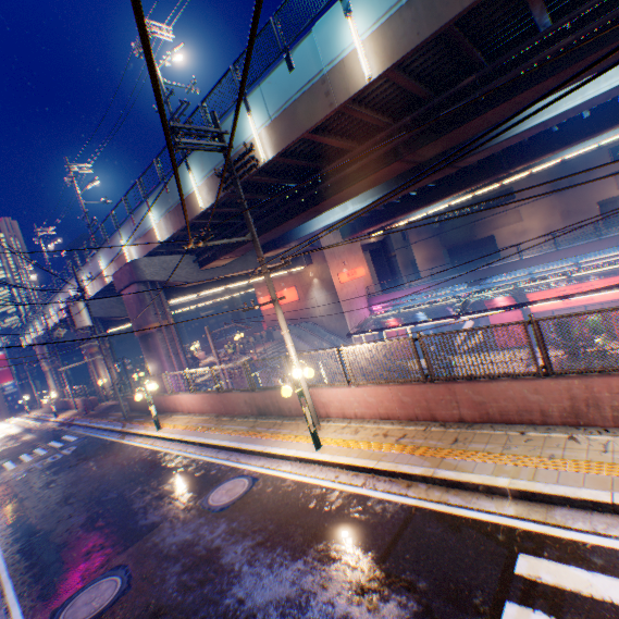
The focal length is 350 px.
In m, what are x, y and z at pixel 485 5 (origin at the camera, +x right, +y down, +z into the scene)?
(4.44, -7.64, 8.24)

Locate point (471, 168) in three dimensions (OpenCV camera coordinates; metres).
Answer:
(12.74, -11.14, 26.32)

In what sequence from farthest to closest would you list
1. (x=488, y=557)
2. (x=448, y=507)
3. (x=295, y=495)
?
(x=295, y=495) > (x=448, y=507) > (x=488, y=557)

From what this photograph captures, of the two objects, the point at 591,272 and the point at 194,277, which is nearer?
the point at 591,272

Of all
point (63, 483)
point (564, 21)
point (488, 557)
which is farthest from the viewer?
point (63, 483)

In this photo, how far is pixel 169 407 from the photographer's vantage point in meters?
19.8

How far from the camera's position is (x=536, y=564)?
4.63 metres

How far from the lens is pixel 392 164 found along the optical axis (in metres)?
13.6

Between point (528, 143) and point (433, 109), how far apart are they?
16551 mm

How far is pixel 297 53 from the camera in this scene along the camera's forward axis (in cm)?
1110

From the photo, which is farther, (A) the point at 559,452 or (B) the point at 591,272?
(B) the point at 591,272

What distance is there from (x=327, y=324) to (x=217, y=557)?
29472 millimetres

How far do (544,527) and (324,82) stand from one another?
12230 millimetres

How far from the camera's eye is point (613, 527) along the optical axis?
4.72 metres

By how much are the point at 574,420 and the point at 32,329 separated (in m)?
63.9

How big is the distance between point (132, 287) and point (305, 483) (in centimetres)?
1926

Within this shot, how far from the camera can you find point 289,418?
1251 cm

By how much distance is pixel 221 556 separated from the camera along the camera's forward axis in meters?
7.03

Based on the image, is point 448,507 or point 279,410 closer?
point 448,507

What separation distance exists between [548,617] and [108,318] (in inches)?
1451

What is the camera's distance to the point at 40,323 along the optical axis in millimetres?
47484

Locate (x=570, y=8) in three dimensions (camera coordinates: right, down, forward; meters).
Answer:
(7.22, -8.34, 8.97)

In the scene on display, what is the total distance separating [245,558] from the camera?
673cm
